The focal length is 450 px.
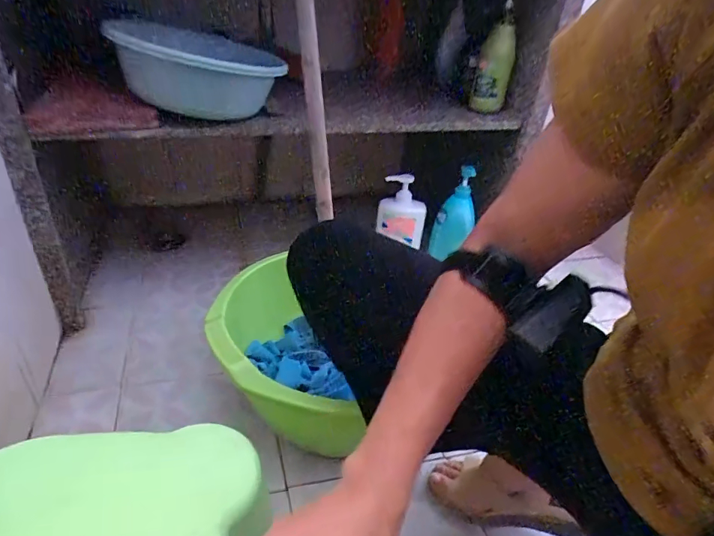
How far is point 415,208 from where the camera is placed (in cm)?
99.5

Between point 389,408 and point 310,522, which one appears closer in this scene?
point 310,522

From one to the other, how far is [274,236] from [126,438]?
0.688m

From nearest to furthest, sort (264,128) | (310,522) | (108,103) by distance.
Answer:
(310,522)
(108,103)
(264,128)

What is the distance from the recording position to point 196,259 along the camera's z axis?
3.235 ft

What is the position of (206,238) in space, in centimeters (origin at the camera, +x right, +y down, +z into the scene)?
(-33.2, -6.5, 96.3)

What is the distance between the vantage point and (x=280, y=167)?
0.872 meters

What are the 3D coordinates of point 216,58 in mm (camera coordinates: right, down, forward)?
(-191, -281, 603)

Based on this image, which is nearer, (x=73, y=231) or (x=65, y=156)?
(x=65, y=156)

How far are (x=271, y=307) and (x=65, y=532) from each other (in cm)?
49.1

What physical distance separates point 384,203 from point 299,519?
756mm

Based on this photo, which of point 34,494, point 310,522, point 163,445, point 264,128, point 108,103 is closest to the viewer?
point 310,522

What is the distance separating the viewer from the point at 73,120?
679 millimetres

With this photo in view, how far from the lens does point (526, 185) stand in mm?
353

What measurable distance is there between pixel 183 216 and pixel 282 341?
34.1cm

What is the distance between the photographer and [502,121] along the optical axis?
0.874m

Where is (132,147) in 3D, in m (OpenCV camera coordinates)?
(-0.367, -0.196, 0.712)

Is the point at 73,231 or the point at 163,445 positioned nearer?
the point at 163,445

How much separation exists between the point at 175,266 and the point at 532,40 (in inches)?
31.96

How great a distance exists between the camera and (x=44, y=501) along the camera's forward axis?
1.088 ft

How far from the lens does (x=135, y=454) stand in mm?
380

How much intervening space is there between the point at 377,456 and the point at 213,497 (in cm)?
15.6

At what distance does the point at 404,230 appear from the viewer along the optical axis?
1.005 m
